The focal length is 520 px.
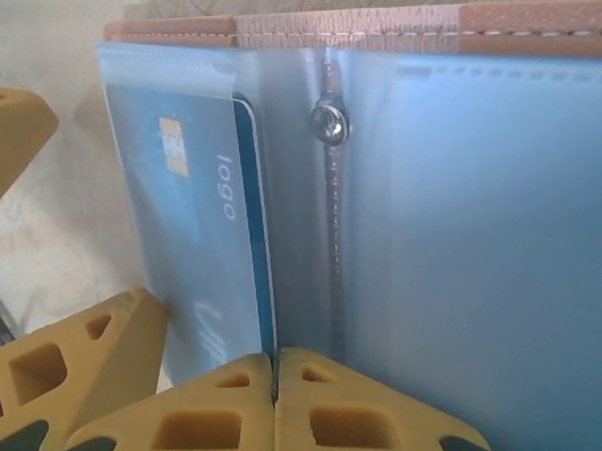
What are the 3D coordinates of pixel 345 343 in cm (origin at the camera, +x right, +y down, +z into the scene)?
(0.8, 2.0, 9.2)

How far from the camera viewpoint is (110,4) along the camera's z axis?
5.35 inches

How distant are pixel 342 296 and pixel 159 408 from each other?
0.03m

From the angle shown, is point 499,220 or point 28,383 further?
point 28,383

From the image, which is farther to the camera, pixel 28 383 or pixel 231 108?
pixel 28 383

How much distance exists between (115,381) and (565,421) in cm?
8.5

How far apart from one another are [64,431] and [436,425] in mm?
69

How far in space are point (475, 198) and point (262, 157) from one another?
3.3 cm

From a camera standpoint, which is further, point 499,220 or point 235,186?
point 235,186

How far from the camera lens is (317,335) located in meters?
0.10

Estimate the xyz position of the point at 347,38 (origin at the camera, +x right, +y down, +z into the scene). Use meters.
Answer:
(0.007, -0.028, 0.075)

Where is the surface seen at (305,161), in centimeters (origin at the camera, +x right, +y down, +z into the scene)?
(0.1, -1.0, 8.1)

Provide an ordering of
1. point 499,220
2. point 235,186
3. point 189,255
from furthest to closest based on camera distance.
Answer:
1. point 189,255
2. point 235,186
3. point 499,220

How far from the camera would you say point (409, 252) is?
0.242ft

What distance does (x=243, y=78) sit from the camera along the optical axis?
7.5cm

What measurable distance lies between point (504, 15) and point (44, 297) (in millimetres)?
300

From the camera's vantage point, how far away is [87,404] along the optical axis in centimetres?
10.3

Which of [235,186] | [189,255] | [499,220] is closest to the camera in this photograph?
[499,220]

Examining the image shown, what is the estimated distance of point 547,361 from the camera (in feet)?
0.21

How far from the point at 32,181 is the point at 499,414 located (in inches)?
9.53

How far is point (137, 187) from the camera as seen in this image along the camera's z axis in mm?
114

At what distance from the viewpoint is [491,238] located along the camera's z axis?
2.51 inches

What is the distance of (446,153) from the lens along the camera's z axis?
64mm
